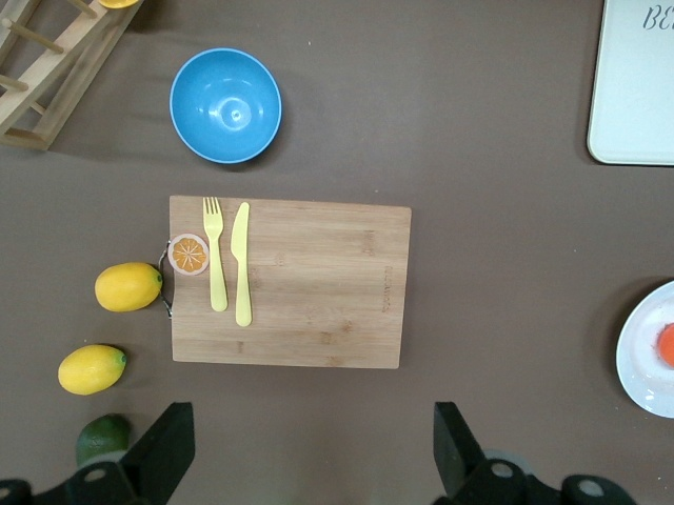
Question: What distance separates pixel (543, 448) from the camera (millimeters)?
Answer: 648 millimeters or so.

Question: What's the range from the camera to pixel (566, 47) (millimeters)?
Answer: Somewhere near 551 millimeters.

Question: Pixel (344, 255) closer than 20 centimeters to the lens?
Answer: no

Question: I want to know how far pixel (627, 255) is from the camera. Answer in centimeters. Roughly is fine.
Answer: 60 centimeters.

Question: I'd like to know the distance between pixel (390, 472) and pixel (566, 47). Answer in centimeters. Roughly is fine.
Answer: I get 67 centimeters.

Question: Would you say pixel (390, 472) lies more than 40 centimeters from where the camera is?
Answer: yes

